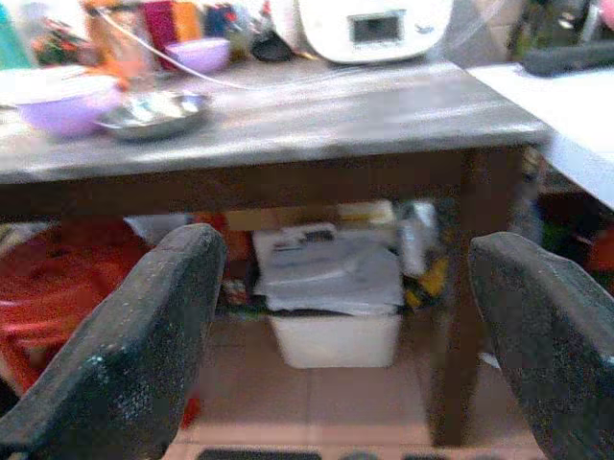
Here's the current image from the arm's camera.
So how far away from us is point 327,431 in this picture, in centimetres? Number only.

88

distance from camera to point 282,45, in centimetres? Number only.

91

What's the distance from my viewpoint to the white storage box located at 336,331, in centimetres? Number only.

92

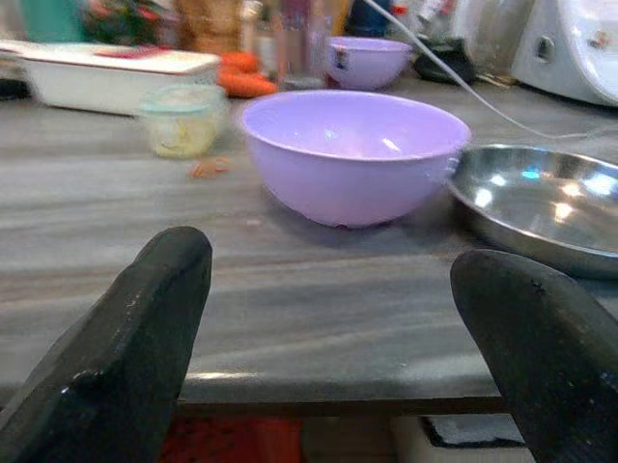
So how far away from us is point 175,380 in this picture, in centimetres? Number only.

8

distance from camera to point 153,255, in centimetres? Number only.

8

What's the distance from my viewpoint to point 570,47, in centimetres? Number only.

52

